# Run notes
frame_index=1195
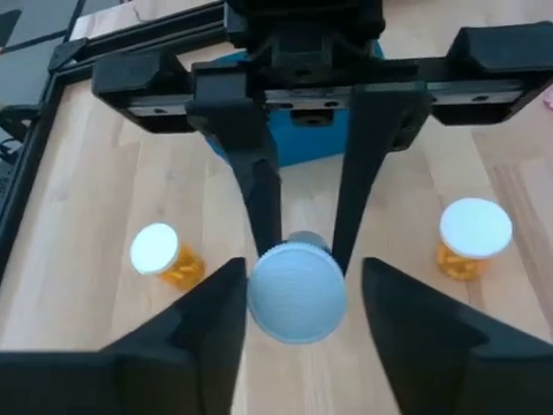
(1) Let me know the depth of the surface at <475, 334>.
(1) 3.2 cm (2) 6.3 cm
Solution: (2) 6.3 cm
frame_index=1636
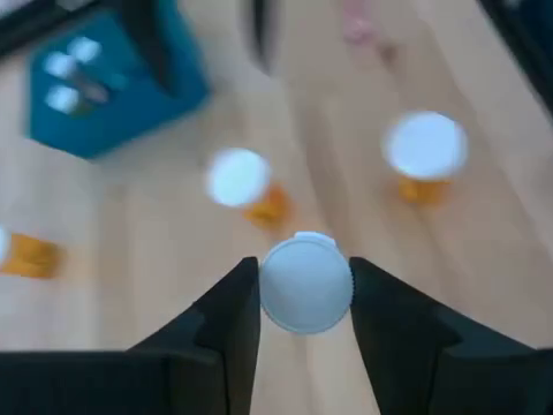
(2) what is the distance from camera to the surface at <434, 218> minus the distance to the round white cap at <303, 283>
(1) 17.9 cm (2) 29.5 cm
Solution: (1) 17.9 cm
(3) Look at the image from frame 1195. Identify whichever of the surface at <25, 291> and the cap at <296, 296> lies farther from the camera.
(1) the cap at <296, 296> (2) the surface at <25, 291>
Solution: (2) the surface at <25, 291>
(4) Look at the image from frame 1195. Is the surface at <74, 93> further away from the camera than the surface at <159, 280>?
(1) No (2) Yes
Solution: (2) Yes
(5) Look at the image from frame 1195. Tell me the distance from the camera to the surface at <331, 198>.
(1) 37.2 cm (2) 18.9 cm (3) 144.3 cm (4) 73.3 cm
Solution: (1) 37.2 cm
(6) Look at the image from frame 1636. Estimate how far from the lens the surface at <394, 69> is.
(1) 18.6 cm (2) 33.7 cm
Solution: (2) 33.7 cm
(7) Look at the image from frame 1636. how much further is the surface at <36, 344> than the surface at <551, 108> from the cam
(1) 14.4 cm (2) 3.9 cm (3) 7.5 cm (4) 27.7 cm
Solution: (3) 7.5 cm
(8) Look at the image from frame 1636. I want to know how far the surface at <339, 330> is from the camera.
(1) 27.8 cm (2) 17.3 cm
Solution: (1) 27.8 cm
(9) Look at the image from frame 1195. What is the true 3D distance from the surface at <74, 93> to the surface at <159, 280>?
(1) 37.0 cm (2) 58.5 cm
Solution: (1) 37.0 cm
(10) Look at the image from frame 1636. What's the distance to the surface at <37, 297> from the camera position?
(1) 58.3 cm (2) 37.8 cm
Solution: (2) 37.8 cm
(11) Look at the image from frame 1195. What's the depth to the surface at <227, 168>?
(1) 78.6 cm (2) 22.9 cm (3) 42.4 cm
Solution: (3) 42.4 cm
